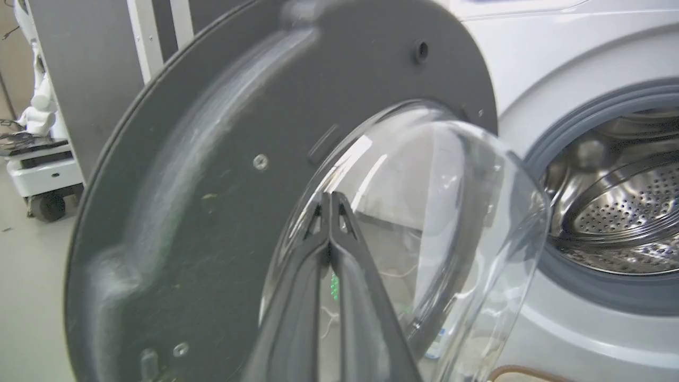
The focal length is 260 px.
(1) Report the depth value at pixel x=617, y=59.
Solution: 29.5 centimeters from the camera.
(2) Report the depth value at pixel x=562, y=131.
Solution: 35.4 centimeters from the camera.
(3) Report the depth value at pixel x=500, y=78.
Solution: 36.0 centimeters from the camera.
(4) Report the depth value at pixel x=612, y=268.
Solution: 38.1 centimeters from the camera.
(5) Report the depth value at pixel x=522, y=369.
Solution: 46.4 centimeters from the camera.
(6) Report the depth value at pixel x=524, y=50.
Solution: 33.5 centimeters from the camera.
